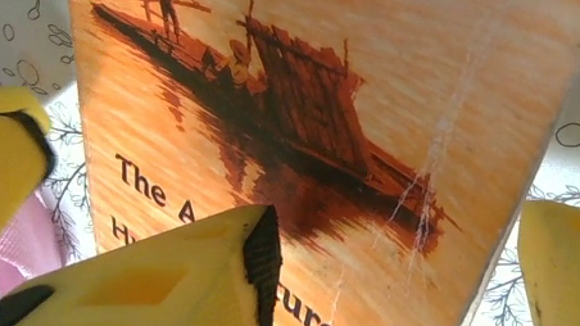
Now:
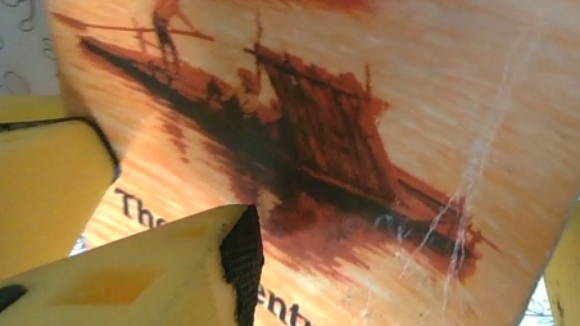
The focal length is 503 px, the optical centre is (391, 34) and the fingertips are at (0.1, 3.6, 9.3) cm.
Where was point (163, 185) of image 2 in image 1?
[159, 152]
